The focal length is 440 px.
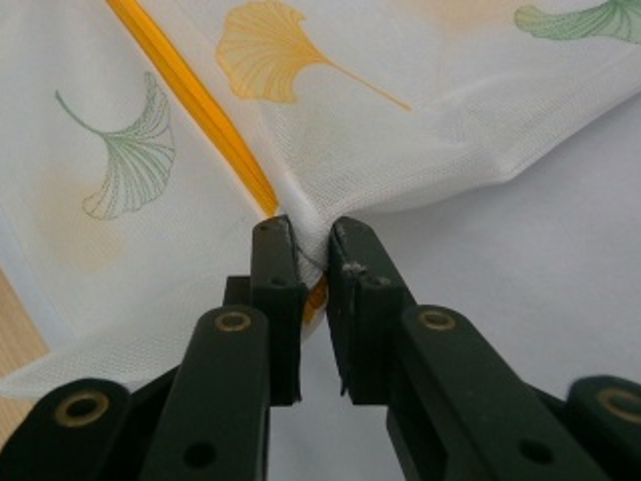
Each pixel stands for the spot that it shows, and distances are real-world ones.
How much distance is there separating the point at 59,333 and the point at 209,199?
8.3 cm

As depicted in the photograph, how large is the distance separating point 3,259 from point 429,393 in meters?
0.197

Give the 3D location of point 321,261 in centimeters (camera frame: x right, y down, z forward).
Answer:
(0.0, 0.5, 10.1)

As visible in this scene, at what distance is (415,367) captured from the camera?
0.065 meters

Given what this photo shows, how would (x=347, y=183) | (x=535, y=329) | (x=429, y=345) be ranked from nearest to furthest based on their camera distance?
(x=429, y=345)
(x=347, y=183)
(x=535, y=329)

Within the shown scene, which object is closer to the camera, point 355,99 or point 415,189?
point 415,189

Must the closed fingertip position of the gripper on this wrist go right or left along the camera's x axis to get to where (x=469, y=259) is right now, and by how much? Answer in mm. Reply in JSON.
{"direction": "right", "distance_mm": 53}

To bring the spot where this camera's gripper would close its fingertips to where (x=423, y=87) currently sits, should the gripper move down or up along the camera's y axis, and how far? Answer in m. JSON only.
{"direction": "up", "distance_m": 0.062}

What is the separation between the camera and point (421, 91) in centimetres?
16.2

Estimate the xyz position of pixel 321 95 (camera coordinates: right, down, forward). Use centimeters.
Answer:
(0.0, -5.0, 15.0)

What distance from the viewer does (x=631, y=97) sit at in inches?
5.92

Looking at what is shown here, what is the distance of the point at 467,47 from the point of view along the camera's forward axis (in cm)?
16.6

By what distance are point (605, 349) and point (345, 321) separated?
4.20 inches

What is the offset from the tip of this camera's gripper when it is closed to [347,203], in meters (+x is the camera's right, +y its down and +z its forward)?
(0.007, -0.016, -0.002)

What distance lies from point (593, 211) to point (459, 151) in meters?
0.058

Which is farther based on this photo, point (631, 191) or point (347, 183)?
point (631, 191)

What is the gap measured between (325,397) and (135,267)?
0.086 meters

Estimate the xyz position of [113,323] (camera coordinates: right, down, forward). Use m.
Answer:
(-0.078, 0.031, 0.158)

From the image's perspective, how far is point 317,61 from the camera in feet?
0.533

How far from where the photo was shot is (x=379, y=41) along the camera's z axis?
170 mm

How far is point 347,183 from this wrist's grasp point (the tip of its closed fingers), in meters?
0.023

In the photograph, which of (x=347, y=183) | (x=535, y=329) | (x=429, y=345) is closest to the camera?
(x=429, y=345)

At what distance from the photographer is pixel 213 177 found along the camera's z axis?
0.527 ft

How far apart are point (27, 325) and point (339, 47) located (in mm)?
170

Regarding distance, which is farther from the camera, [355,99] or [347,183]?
[355,99]

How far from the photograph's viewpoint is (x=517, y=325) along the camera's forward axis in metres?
0.150

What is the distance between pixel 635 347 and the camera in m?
0.142
